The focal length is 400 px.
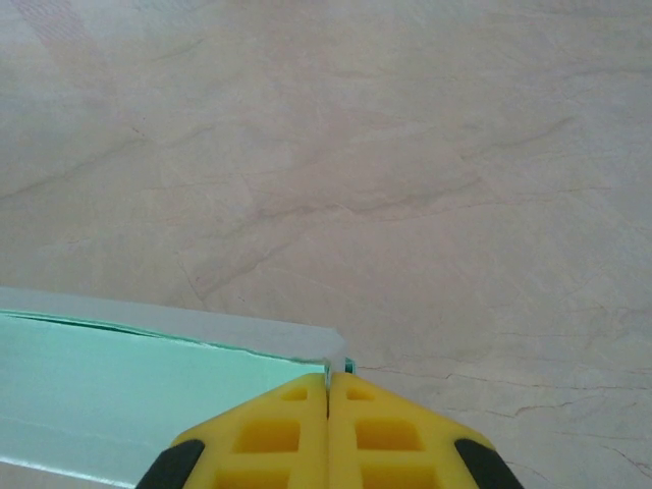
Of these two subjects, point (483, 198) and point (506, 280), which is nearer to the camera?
point (506, 280)

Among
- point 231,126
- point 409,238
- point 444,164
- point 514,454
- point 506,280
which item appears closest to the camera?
point 514,454

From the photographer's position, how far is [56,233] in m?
0.287

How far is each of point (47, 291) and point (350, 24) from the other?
356 mm

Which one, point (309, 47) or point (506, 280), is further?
point (309, 47)

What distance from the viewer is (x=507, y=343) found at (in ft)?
0.696

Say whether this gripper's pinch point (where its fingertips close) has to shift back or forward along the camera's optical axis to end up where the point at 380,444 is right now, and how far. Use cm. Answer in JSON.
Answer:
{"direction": "back", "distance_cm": 2.1}

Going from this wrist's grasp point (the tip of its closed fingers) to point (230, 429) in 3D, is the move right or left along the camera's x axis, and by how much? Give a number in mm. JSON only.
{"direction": "left", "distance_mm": 17}

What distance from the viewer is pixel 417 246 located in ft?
0.823

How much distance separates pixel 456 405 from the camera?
19.8 centimetres

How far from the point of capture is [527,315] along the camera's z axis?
0.721 ft

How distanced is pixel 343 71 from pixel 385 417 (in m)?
0.342

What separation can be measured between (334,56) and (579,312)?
293 millimetres

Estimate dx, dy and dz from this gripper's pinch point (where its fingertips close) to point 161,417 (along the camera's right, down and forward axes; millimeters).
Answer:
(-45, 11, 15)

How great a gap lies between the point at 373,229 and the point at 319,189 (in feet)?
0.168

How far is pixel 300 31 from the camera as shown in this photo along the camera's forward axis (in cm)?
40.2

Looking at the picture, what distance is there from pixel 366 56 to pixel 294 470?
0.375m

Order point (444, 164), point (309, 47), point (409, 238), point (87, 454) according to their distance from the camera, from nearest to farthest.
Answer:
point (87, 454)
point (409, 238)
point (444, 164)
point (309, 47)

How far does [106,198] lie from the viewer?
0.988ft

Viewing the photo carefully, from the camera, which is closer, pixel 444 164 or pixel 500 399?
pixel 500 399

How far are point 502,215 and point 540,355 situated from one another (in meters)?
0.091

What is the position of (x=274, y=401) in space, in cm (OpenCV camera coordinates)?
(-0.9, 3.0, 7.7)

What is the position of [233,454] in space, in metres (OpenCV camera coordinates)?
(-0.013, 0.032, 0.060)

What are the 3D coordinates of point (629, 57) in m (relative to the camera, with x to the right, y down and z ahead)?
(0.256, -0.157, 0.330)

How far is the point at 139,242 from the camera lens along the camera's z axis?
0.900ft

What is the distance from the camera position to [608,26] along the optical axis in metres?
0.356

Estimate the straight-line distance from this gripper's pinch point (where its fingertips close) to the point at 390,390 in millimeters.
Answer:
124
